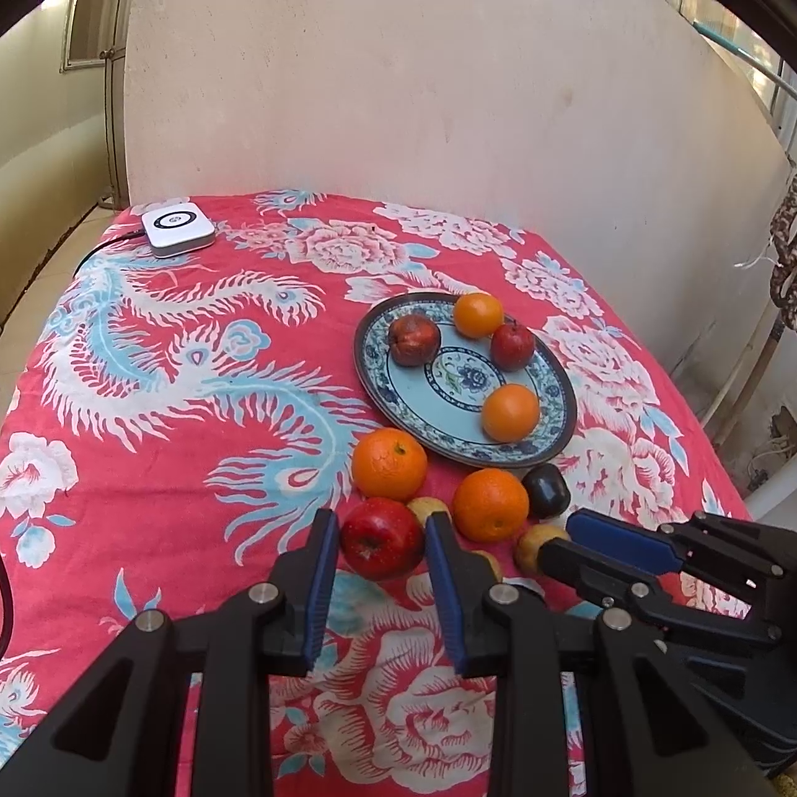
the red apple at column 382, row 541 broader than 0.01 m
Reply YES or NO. YES
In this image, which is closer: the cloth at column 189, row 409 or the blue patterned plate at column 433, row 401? cloth
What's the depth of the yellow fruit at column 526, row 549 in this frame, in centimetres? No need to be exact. 16
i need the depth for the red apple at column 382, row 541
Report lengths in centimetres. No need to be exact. 12
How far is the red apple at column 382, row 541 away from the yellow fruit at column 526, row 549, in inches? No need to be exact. 3
